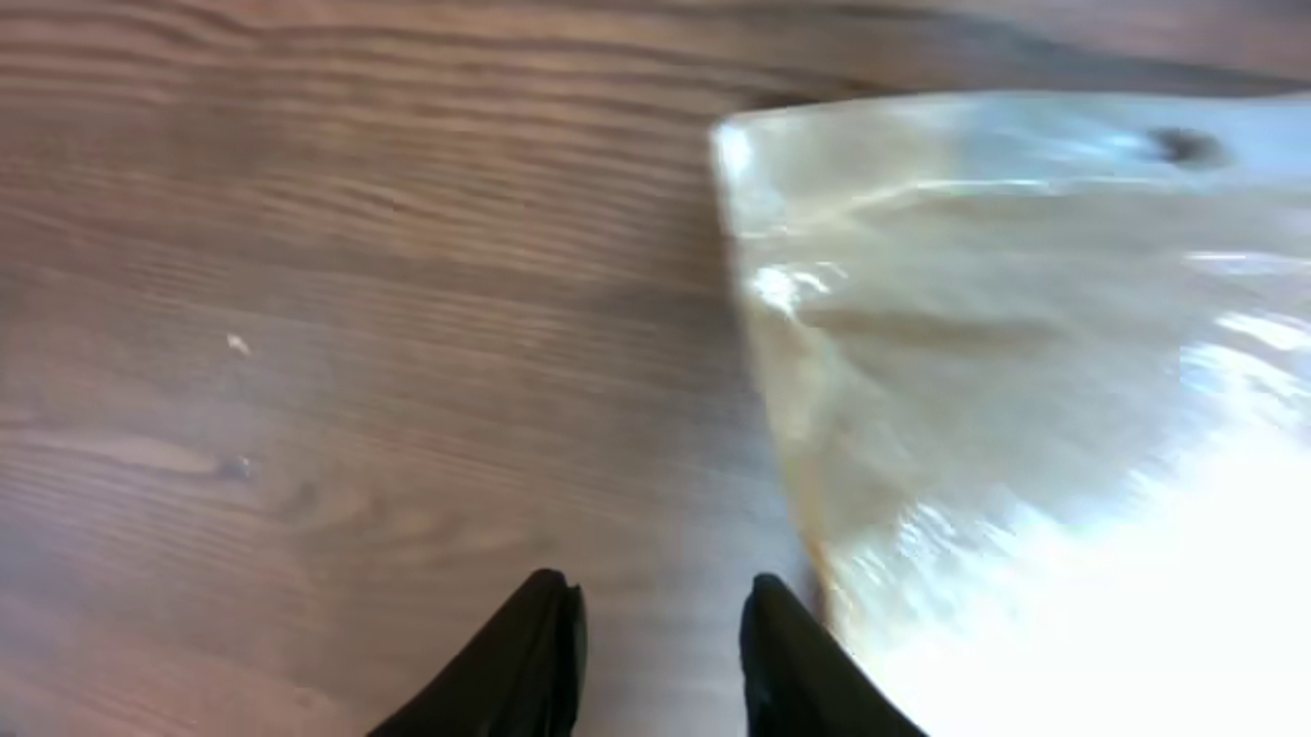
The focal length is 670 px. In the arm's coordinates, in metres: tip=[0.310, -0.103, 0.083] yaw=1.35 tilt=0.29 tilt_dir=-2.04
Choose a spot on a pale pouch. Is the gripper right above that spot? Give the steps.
Pale pouch: at (1027, 369)
Where the gripper would land: (751, 374)
Error right in the image ≈ 0.065 m
Error up in the image ≈ 0.009 m
Image right, in the arm's axes = (cos(yaw), sin(yaw)) = (cos(1.35), sin(1.35)) = (0.219, 0.976)
Image up, in the arm's axes = (-sin(yaw), cos(yaw)) = (-0.976, 0.219)
Move = error right × image right + error up × image up = 0.065 × (0.219, 0.976) + 0.009 × (-0.976, 0.219) = (0.005, 0.065) m
Goal = tip + move = (0.310, -0.103) + (0.005, 0.065) = (0.315, -0.038) m
Length of the move = √(0.005² + 0.065²) = 0.065 m
Lined up (within 0.02 m)? 0.065 ≥ 0.02, so no
